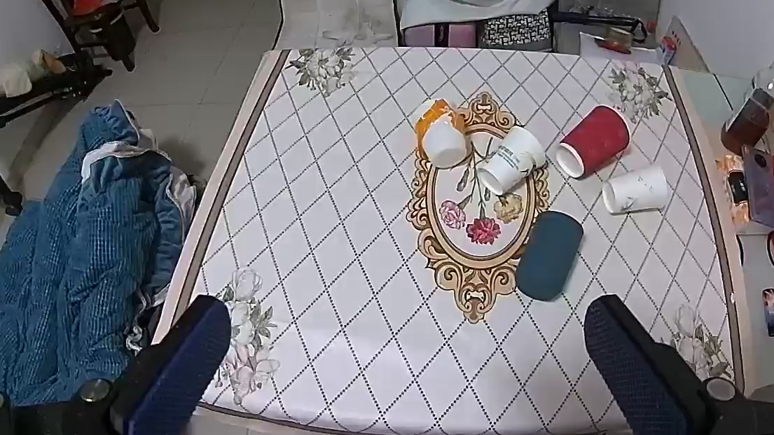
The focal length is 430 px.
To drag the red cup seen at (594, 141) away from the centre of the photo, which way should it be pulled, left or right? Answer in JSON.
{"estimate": "right"}

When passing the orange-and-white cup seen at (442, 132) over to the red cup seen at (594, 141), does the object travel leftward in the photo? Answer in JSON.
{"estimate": "no"}

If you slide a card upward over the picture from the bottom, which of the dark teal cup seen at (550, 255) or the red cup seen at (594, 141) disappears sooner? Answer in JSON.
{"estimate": "the dark teal cup"}

